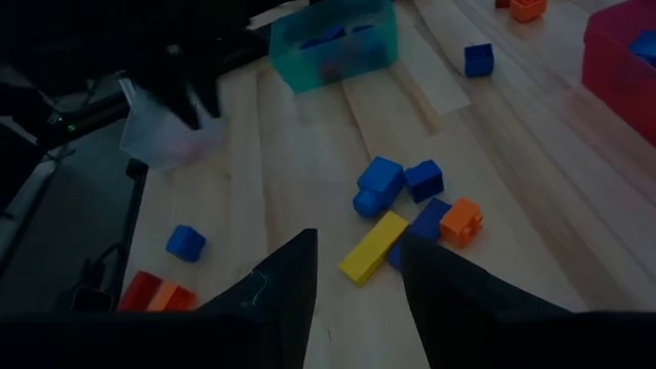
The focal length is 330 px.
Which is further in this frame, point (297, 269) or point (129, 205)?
point (129, 205)

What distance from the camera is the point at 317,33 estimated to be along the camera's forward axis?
22.17 inches

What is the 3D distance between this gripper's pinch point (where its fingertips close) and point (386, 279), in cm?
20.7

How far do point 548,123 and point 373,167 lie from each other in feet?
0.615

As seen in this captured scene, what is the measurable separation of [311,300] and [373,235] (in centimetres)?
22.8

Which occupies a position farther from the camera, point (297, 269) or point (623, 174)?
point (623, 174)

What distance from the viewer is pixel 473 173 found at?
1.102ft

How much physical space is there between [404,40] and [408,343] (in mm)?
426

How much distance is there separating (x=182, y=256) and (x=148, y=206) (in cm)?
14.7

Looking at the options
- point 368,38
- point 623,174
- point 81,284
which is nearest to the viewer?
point 623,174

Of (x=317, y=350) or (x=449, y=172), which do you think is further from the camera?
(x=449, y=172)

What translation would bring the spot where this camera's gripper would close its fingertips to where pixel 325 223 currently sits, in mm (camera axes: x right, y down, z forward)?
(-16, 22, 249)

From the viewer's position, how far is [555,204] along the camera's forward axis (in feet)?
0.957

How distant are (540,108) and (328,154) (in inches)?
9.49

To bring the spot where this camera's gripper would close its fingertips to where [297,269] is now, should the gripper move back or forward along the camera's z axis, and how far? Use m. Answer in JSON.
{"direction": "back", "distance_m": 0.033}

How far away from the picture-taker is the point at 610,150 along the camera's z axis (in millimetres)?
303

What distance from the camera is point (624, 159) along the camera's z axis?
29.4cm

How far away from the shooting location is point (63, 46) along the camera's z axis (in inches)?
8.65

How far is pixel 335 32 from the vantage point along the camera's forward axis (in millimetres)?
516

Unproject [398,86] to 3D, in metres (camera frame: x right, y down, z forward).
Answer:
(0.091, -0.135, 0.449)

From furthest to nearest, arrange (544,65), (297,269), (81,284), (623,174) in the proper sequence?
1. (544,65)
2. (81,284)
3. (623,174)
4. (297,269)

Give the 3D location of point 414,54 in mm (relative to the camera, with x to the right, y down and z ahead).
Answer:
(121, -189, 477)

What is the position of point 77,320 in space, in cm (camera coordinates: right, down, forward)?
(-2.7, 1.4, 3.5)

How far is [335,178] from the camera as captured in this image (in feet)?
1.281

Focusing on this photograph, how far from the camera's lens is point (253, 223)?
0.391 meters

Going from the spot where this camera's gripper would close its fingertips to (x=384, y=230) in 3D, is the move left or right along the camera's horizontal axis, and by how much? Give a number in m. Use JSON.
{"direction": "right", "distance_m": 0.040}

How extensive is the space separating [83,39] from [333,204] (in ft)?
0.837
